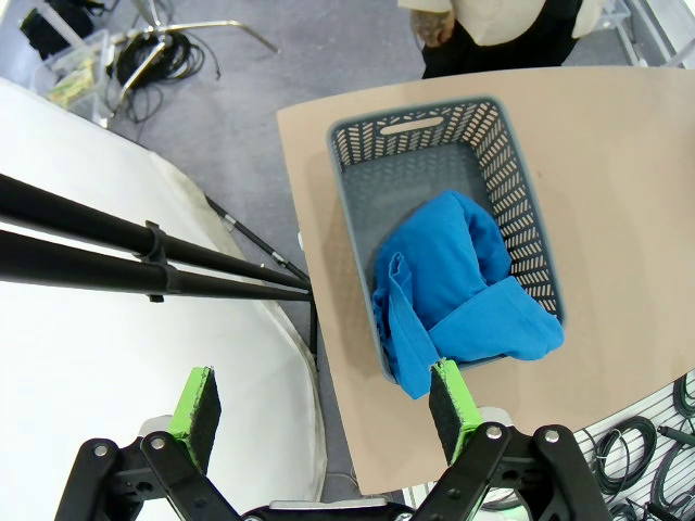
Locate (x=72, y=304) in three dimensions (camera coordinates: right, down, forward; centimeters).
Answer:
(-42.1, 6.2, 49.8)

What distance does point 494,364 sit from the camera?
1.724ft

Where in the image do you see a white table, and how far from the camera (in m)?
(109, 380), 0.486 m

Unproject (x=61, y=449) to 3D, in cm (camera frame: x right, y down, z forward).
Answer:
(-33.1, 21.6, 33.2)

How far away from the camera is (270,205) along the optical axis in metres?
1.478

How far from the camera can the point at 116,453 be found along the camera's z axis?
0.285 feet

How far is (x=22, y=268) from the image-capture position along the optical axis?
0.516 ft

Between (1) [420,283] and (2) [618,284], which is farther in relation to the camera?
(2) [618,284]

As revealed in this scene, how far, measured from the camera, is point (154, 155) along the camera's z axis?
148.6 cm

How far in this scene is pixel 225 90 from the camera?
1537 mm

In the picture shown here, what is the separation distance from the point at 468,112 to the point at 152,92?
1.643 metres

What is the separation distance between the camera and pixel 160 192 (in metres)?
1.293

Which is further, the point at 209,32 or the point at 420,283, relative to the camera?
the point at 209,32

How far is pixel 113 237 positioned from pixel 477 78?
570 mm

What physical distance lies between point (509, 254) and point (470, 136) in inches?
6.99

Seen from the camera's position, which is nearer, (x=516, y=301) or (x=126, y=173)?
(x=516, y=301)

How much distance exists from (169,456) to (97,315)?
0.574 metres

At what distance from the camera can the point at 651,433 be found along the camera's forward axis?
0.620m
